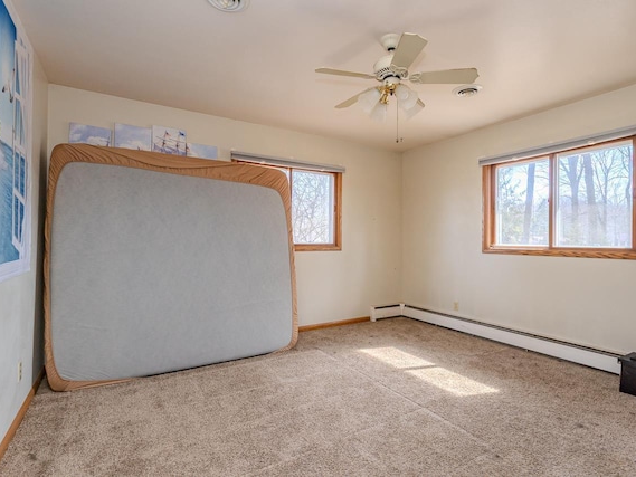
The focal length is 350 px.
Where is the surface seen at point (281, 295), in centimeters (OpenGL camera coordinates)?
(-38, -60, -372)

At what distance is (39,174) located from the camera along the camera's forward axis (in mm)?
2873

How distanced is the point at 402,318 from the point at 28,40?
4.82 metres

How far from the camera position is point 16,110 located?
2.15 m

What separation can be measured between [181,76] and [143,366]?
243 centimetres

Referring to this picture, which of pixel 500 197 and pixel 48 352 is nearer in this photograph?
pixel 48 352

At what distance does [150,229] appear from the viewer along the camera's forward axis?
307 cm

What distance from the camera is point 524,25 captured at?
2.13m

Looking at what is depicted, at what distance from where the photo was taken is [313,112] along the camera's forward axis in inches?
146

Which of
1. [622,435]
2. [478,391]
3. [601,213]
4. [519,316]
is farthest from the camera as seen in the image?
[519,316]

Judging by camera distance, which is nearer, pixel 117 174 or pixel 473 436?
pixel 473 436

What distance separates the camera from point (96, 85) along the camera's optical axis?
317 cm

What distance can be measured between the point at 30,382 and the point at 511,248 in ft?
14.8

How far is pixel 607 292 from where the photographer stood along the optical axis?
3.05 metres

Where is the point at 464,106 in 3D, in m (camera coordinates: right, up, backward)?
(1.48, 1.33, -3.45)

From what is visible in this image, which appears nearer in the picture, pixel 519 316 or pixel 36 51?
pixel 36 51

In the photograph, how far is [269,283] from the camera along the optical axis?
3665 millimetres

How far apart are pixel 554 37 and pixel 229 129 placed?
3.10 meters

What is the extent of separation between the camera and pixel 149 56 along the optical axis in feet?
8.71

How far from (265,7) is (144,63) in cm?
125

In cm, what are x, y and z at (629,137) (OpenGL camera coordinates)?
(274, 88, -295)

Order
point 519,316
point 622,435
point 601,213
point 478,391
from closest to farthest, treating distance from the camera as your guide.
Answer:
point 622,435, point 478,391, point 601,213, point 519,316

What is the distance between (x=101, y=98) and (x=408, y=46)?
294 centimetres
